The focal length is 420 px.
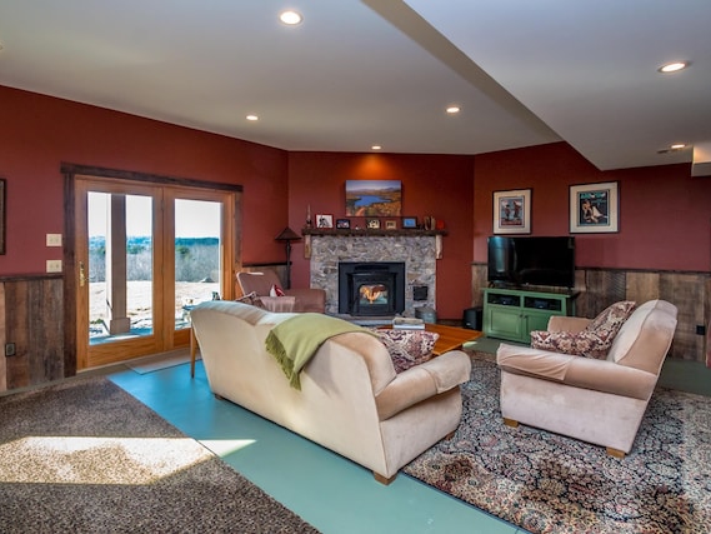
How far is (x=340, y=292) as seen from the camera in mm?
6660

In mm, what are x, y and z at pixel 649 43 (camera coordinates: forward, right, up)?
(2170, 1502, 1145)

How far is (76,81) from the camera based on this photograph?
12.4ft

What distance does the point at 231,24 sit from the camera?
9.10 ft

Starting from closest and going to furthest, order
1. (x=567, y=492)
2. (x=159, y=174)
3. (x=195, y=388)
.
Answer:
(x=567, y=492), (x=195, y=388), (x=159, y=174)

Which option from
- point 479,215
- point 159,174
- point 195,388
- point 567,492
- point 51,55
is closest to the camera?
point 567,492

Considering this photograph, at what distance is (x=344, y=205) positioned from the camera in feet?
21.8

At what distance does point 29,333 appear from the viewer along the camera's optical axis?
4.03 metres

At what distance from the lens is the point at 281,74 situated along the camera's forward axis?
358 cm

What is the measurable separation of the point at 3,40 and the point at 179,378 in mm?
3070

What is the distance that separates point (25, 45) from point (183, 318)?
3235 millimetres

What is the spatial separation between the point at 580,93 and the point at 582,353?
5.87ft

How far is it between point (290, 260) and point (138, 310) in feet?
7.62

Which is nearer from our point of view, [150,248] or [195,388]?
[195,388]

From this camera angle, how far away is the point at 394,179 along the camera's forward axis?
6.70 metres

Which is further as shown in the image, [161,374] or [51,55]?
[161,374]

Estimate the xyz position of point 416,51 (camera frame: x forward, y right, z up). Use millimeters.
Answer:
(3139, 453, 1593)

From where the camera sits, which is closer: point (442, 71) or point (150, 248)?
point (442, 71)

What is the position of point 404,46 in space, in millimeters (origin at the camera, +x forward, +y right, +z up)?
(3061, 352, 1589)

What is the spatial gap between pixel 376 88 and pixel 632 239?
12.7 ft

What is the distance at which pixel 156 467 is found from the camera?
8.41 feet

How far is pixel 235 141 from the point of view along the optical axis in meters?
5.81

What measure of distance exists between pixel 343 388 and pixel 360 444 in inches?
14.4
